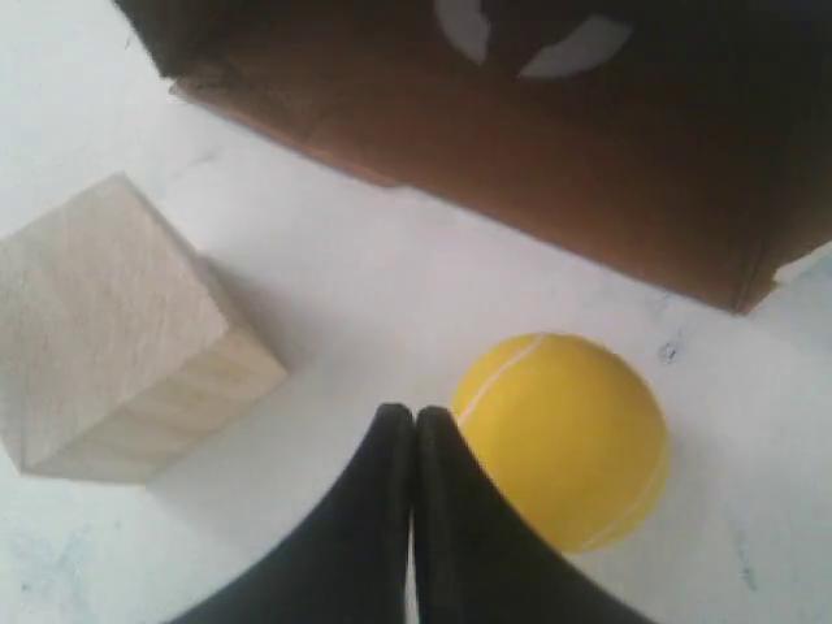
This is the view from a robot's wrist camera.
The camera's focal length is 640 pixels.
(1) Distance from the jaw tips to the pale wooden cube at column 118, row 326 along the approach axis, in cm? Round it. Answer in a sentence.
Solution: The approach-axis offset between the TCP and the pale wooden cube at column 118, row 326 is 5 centimeters.
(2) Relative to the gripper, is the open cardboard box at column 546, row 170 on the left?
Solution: No
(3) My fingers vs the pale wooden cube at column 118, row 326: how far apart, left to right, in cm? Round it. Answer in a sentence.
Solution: The left/right displacement of the pale wooden cube at column 118, row 326 relative to the tool tip is 7 centimeters to the left.
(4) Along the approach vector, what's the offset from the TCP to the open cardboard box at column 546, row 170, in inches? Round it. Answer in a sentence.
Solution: The fingertips would draw even with the open cardboard box at column 546, row 170 after a forward move of 5 inches.
